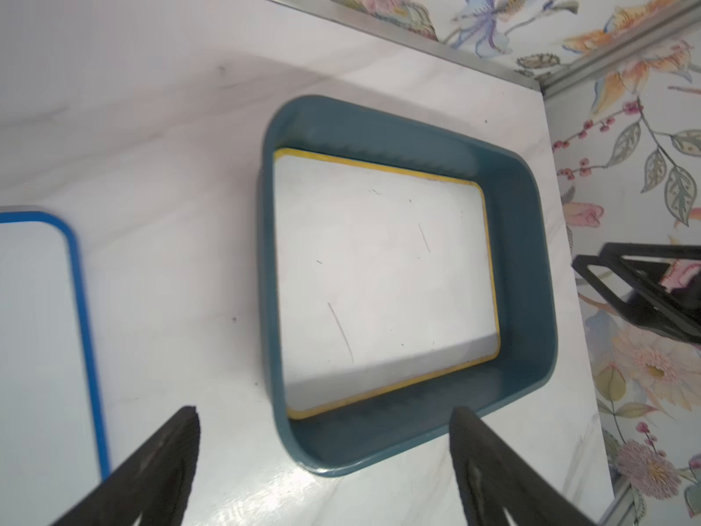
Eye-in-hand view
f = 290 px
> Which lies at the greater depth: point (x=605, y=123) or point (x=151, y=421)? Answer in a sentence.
Between point (x=605, y=123) and point (x=151, y=421), the object deeper in the scene is point (x=605, y=123).
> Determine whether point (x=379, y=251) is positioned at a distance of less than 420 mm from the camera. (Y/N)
Y
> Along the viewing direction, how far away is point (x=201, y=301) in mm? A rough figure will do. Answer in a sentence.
From the look of it, point (x=201, y=301) is 214 mm from the camera.
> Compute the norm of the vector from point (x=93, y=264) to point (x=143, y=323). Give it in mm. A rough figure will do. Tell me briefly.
The distance from point (x=93, y=264) to point (x=143, y=323) is 48 mm.
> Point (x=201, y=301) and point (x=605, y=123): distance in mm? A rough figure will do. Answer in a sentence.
Taking depth into account, point (x=201, y=301) and point (x=605, y=123) are 743 mm apart.
